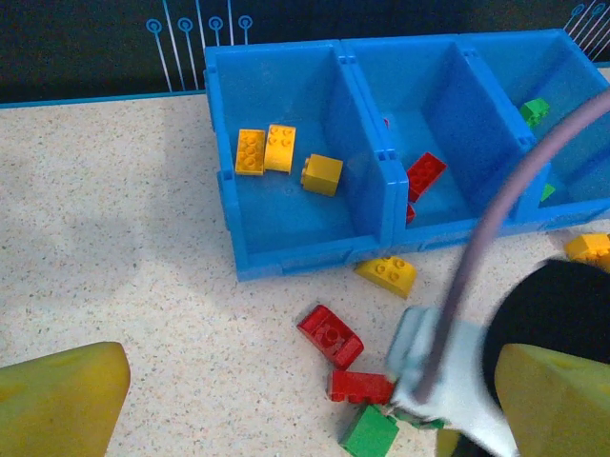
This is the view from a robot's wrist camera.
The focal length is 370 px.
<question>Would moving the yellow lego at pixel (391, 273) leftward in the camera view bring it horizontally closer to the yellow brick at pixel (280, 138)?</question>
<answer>yes</answer>
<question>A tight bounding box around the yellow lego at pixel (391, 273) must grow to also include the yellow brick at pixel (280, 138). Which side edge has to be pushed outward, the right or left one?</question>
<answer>left</answer>
